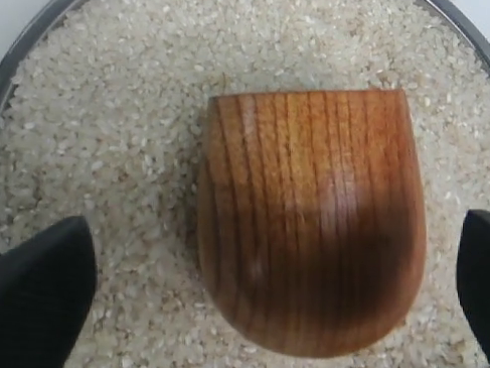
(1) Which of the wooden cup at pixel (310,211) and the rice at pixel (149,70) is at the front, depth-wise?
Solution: Should be the wooden cup.
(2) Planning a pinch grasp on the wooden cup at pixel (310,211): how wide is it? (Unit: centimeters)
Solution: That'd be about 6.7 centimeters.
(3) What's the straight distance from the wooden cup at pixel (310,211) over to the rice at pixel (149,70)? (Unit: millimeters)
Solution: 99 millimeters
